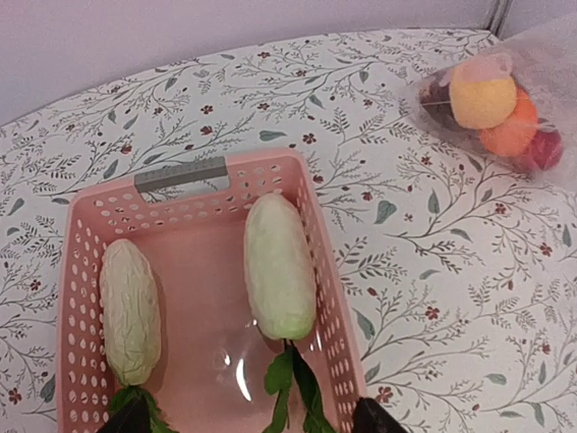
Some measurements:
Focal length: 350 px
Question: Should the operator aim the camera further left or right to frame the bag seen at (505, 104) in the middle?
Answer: right

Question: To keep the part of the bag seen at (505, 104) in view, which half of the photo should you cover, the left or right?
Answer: left

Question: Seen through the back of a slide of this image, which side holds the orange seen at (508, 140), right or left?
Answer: left

